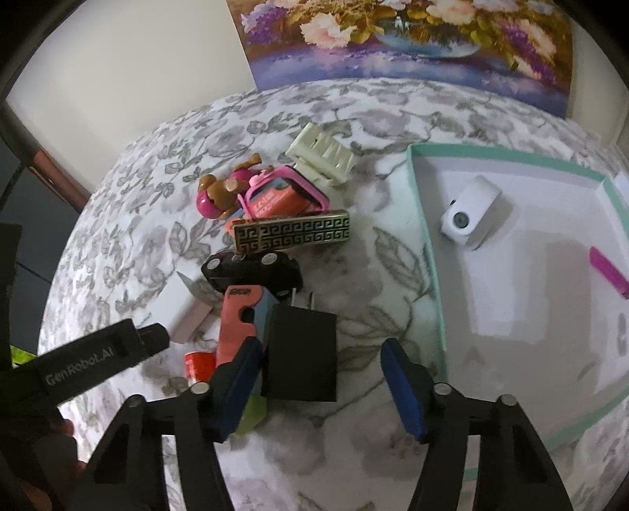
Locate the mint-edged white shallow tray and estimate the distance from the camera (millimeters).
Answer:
(431, 252), 127 millimeters

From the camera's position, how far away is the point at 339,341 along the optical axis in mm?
148

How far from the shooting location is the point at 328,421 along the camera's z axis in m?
0.13

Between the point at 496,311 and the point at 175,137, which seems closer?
the point at 496,311

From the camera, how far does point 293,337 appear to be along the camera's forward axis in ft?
0.40

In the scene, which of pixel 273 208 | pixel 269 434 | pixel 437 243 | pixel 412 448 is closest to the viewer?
pixel 412 448

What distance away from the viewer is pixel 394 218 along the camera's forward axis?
174mm

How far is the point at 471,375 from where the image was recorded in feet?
0.39

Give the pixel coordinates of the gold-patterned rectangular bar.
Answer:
(293, 234)

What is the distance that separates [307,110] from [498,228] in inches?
10.59

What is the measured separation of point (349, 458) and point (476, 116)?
370 mm

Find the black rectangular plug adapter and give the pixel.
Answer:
(301, 356)

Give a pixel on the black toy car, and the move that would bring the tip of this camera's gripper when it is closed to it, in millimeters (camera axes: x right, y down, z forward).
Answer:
(252, 271), offset (-44, -40, 21)

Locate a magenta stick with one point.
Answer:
(607, 271)

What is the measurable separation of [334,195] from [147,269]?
21.0 cm

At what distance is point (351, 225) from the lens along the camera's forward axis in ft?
0.59

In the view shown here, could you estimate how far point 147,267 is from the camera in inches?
8.55

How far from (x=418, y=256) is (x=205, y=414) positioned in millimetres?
155

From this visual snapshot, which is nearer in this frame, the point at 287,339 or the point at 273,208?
the point at 287,339

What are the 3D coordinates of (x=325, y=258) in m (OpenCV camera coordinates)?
(0.005, -0.014, 0.173)

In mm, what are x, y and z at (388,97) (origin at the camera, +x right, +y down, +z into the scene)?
(93, -239, 246)

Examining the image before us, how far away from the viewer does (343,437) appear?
12.3cm
